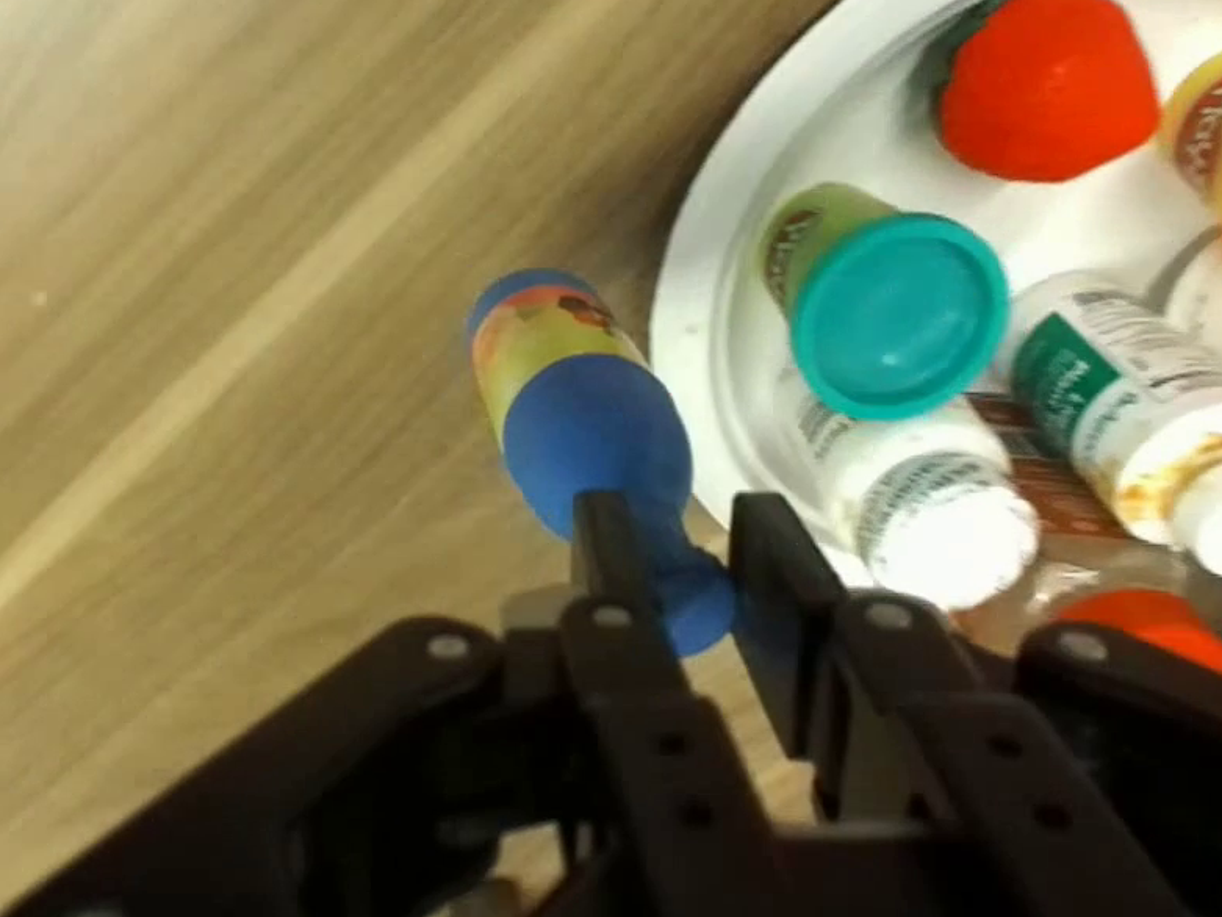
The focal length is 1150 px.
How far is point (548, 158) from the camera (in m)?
0.30
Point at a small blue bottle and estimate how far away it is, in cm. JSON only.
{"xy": [592, 427], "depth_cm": 19.0}
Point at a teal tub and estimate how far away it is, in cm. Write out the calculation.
Position in the image: (900, 313)
Edges: (842, 415), (907, 211)
Size in the image = sqrt((907 - 842)^2 + (415 - 211)^2) = 214 px
Physical size: about 5.1 cm
Distance from the camera = focal length * physical size / size in the image = 1150 * 5.1 / 214 = 27.4 cm
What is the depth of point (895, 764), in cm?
10.5
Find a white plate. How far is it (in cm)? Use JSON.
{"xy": [693, 298], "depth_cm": 30.4}
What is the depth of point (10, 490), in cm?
35.0
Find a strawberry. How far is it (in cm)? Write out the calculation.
Position in the image: (1050, 79)
Edges: (1000, 7), (1082, 173)
Size in the image = sqrt((1082 - 1000)^2 + (173 - 7)^2) = 185 px
Physical size: about 4.2 cm
Distance from the camera = focal length * physical size / size in the image = 1150 * 4.2 / 185 = 26.1 cm
